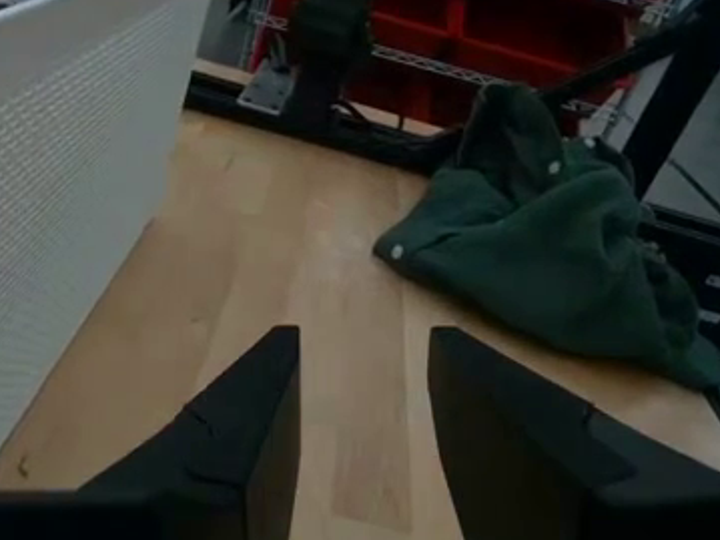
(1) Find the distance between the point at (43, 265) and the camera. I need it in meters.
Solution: 0.271m.
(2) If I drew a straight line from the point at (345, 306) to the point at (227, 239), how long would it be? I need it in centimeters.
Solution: 10.9cm.
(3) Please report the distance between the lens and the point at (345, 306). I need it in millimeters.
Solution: 478mm.
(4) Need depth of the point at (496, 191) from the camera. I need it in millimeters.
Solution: 604mm.
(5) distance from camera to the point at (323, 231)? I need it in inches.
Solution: 22.0in.
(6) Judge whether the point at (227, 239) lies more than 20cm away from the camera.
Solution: Yes.
